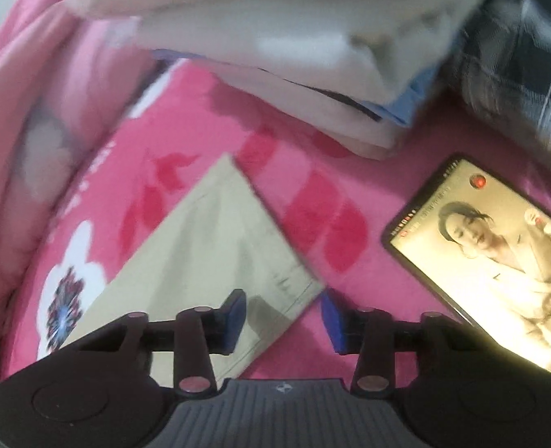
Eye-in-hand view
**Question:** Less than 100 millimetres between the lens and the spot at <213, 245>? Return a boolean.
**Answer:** False

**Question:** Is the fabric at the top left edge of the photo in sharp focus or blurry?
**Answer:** The fabric at the top left edge is blurry.

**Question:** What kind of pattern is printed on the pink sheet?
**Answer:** The pink sheet has a floral pattern with white and red shapes.

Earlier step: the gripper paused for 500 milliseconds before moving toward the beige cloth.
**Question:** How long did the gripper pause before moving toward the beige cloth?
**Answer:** It paused for 500 milliseconds.

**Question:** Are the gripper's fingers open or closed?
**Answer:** They are open.

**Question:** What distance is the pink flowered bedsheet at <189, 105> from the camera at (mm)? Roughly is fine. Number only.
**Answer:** 352

